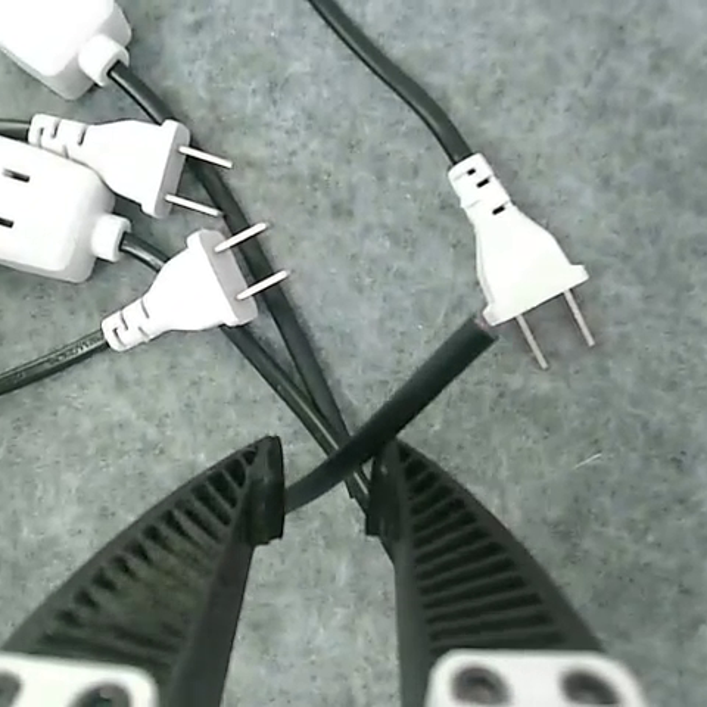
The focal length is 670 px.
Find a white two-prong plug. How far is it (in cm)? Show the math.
Position in the image: (201, 290)
Opposite edges: (183, 250), (200, 330)
Span in the image = sqrt((200 - 183)**2 + (330 - 250)**2) = 82 px
Physical span ~ 2.0 cm
Distance = focal length * physical span / span in the image = 670 * 2.0 / 82 = 16.3 cm
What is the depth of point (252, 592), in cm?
16.4
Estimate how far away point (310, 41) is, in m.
0.182
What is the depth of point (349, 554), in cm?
16.2
